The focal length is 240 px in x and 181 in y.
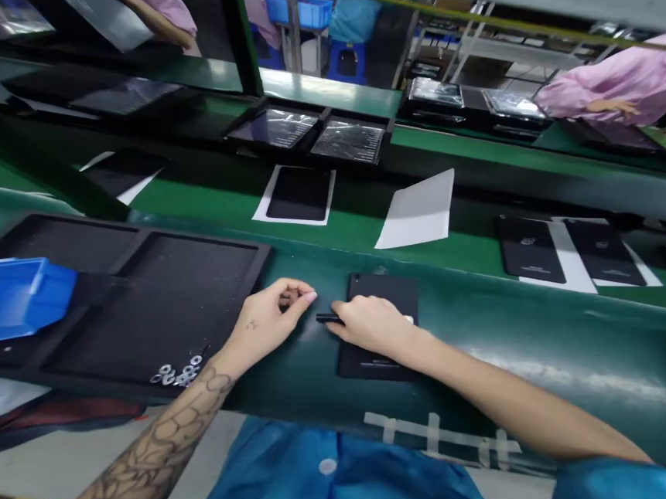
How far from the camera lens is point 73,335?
381 mm

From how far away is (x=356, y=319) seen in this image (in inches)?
12.62

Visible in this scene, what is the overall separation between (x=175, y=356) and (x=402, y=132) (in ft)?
2.868

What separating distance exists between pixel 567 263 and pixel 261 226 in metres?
0.664

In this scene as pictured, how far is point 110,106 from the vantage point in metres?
0.658

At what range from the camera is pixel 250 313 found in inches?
11.94

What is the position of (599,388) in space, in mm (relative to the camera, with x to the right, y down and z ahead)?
(444, 307, 381)

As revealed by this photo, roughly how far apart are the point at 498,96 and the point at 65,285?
1280 millimetres

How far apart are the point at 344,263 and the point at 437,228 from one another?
18.5 centimetres

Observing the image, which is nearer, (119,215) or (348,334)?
(348,334)

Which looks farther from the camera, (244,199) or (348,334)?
(244,199)

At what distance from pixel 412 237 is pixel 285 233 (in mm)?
246

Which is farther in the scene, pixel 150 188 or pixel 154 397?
pixel 150 188

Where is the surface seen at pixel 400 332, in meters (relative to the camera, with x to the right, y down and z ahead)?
(0.082, 0.134, 0.293)

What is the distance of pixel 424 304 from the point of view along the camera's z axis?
1.371ft

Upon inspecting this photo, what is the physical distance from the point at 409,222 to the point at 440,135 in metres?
0.524

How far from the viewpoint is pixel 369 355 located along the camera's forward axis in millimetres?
367

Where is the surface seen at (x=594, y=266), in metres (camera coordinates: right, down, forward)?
(0.582, 0.052, 0.499)

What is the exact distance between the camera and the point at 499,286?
0.441 metres

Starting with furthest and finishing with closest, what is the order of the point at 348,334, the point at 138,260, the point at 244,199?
the point at 244,199
the point at 138,260
the point at 348,334

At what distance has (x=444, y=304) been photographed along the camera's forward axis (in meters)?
0.419

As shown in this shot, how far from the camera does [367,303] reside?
330 mm

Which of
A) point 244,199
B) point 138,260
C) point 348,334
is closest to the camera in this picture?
point 348,334
